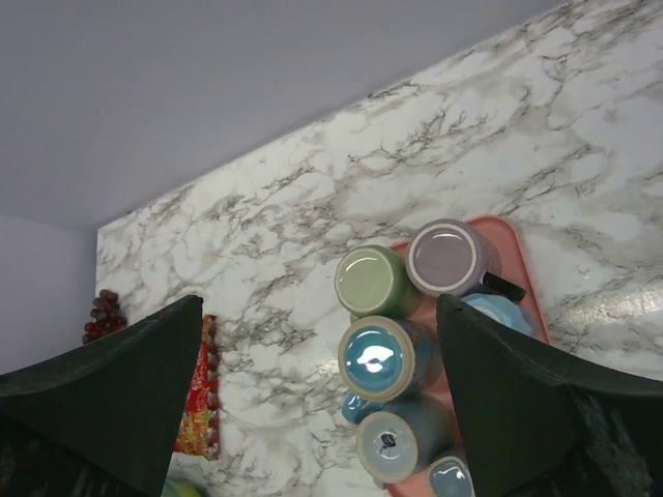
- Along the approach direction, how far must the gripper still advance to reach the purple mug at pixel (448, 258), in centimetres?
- 17.8 cm
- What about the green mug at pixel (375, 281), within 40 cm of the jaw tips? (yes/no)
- Yes
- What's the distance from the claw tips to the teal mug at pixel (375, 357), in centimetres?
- 26.9 cm
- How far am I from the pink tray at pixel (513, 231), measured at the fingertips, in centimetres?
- 37.7 cm
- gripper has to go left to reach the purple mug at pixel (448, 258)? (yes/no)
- No
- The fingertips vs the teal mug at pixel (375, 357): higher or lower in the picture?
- Higher
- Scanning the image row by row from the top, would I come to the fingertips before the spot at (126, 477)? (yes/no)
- Yes
